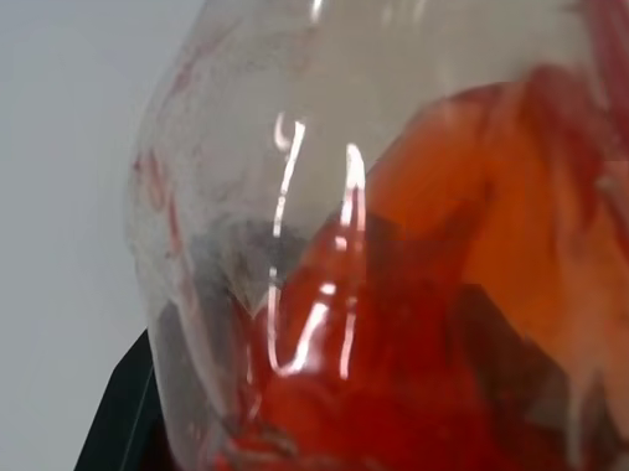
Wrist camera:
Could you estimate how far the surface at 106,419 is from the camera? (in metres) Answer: 0.063
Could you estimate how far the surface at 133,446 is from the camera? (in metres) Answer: 0.061
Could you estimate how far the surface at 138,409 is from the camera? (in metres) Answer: 0.064
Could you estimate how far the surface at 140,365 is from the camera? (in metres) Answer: 0.069
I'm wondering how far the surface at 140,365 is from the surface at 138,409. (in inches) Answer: 0.3
